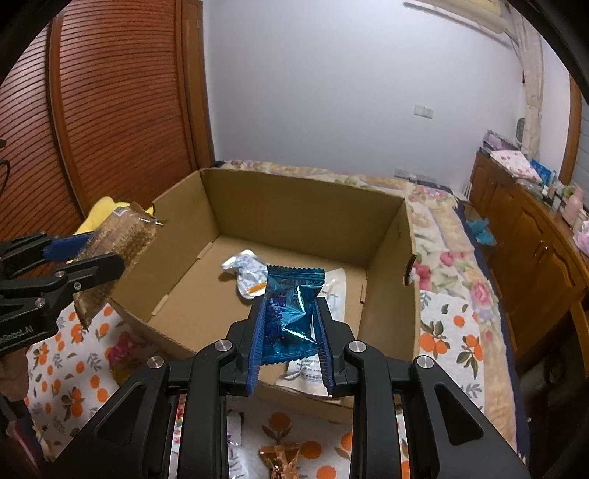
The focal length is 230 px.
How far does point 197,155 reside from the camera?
116.4cm

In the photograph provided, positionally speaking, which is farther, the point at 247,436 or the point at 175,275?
the point at 175,275

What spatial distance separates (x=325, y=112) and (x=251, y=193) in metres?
1.72

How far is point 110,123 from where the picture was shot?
58.2 centimetres

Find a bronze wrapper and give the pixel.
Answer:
[279,457]

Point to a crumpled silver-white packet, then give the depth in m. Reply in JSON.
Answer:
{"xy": [246, 273], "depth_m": 0.302}

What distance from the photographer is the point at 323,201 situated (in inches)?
11.47

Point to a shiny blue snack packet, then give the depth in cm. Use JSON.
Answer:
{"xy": [291, 313], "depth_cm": 11.2}

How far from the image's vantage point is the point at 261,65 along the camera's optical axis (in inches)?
58.82

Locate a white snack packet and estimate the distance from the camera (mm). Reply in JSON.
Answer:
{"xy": [335, 291], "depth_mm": 285}

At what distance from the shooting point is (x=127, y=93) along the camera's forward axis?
0.59m

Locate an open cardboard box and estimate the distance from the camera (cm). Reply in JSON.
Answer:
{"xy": [294, 206], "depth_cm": 31.0}

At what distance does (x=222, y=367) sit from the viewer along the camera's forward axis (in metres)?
0.07

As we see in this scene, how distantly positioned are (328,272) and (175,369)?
0.870 ft

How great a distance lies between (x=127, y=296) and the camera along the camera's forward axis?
0.22 meters

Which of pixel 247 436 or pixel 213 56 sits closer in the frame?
pixel 247 436

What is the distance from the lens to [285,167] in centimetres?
133.1

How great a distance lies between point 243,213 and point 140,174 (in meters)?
0.80

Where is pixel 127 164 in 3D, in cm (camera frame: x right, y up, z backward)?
(-67.6, 33.4, -73.6)

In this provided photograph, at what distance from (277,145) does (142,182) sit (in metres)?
1.42

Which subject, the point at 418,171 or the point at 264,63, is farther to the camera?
the point at 418,171

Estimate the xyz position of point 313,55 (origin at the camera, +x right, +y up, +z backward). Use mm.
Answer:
(202, 1511, -1343)
